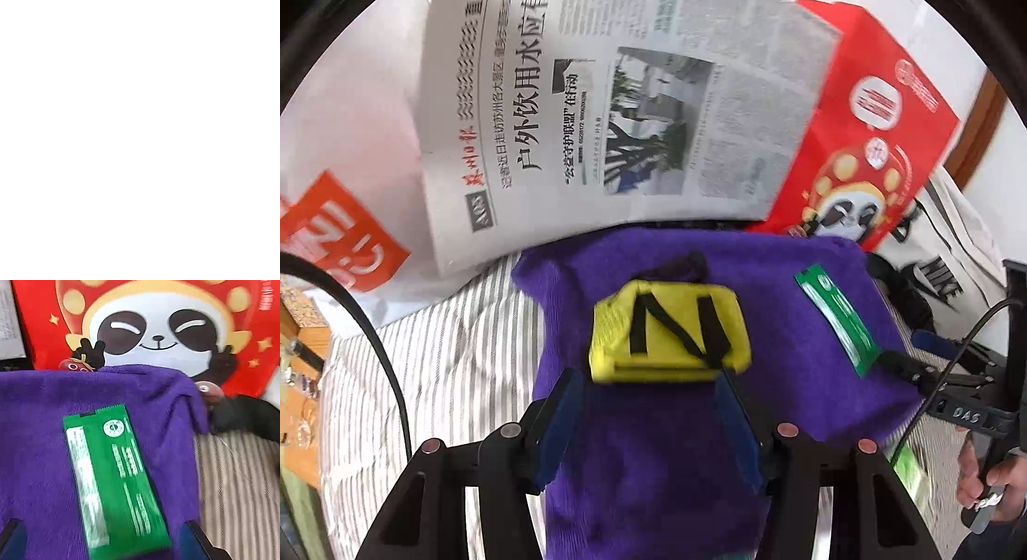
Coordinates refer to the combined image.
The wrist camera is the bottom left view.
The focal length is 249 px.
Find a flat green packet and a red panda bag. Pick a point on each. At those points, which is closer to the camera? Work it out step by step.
Flat green packet: at (116, 486), depth ≈ 17.9 cm
Red panda bag: at (163, 284), depth ≈ 13.5 cm
Comparison: 13.5 < 17.9
Answer: red panda bag
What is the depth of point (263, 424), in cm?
20.1
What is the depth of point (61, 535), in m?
0.17
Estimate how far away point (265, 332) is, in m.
0.14
